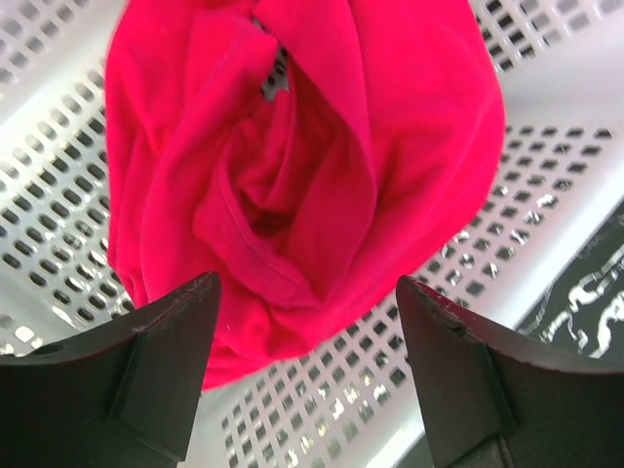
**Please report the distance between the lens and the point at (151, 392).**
I'd estimate 8.8 cm.

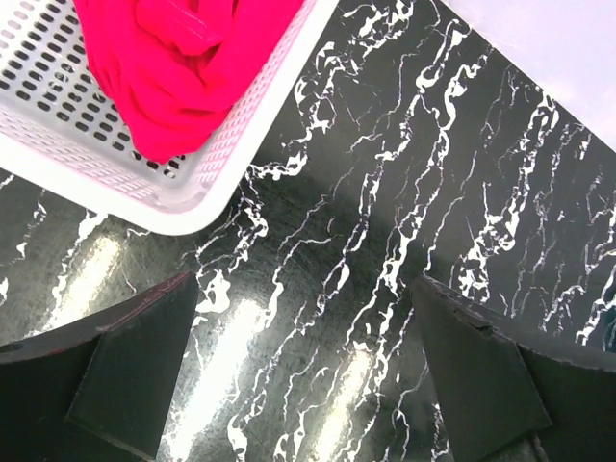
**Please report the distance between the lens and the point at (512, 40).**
I'd estimate 43.8 cm.

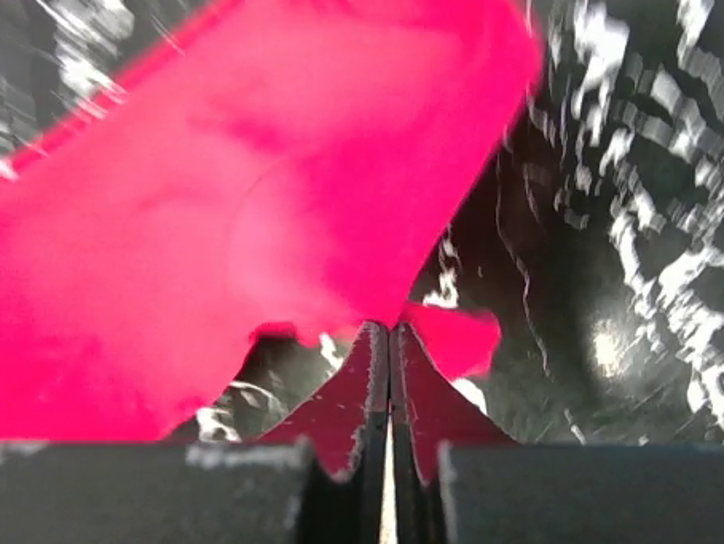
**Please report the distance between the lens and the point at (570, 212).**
I'd estimate 35.6 cm.

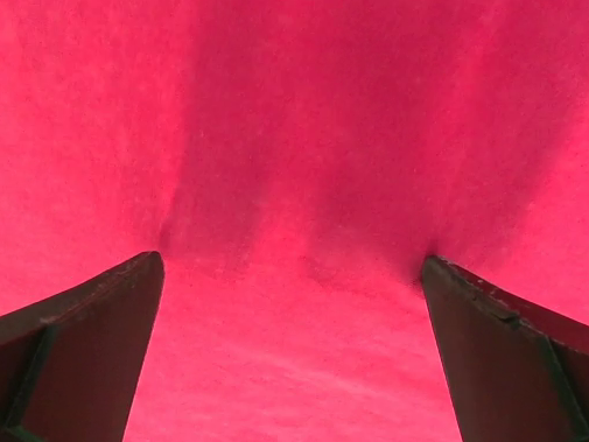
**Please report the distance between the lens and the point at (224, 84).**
I'd estimate 12.7 cm.

